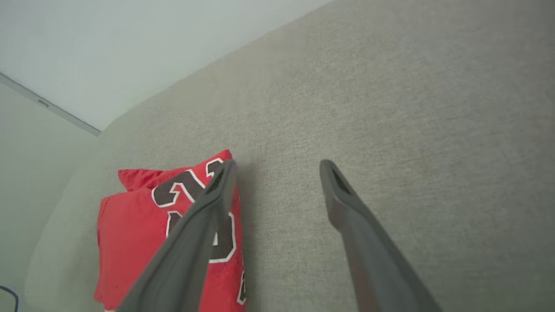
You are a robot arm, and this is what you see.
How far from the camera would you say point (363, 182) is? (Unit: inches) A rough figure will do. roughly 7in
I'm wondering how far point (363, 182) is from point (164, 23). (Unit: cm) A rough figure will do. roughly 68cm
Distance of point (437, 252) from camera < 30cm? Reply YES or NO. YES
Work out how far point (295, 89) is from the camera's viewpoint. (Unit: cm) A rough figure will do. roughly 27cm
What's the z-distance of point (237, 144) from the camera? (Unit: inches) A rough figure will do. roughly 10in
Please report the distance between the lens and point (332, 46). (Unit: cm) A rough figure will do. roughly 28cm
